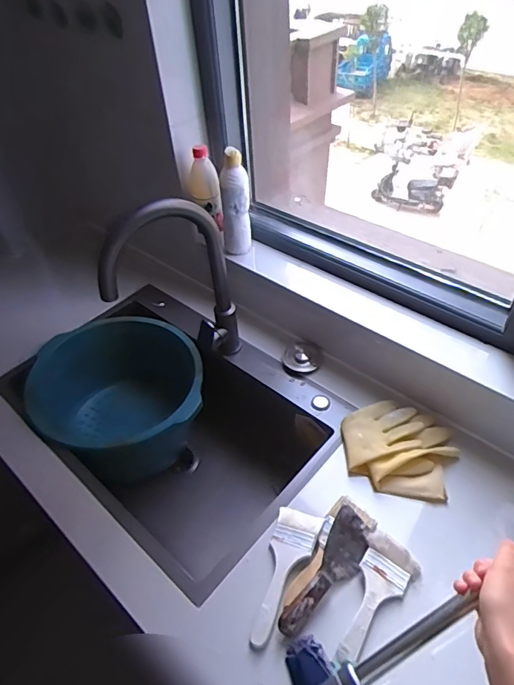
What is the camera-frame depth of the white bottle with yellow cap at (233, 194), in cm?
99.8
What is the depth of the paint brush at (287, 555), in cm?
68.4
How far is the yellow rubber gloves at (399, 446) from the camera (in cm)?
82.1
